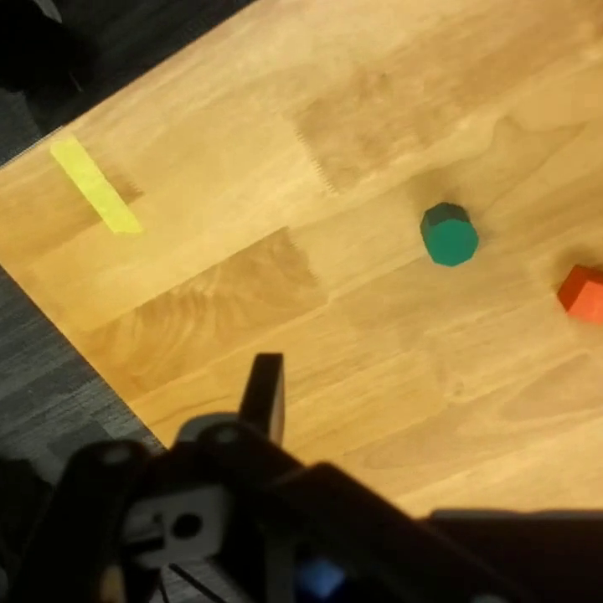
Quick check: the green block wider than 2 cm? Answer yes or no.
yes
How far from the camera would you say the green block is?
45.2 cm
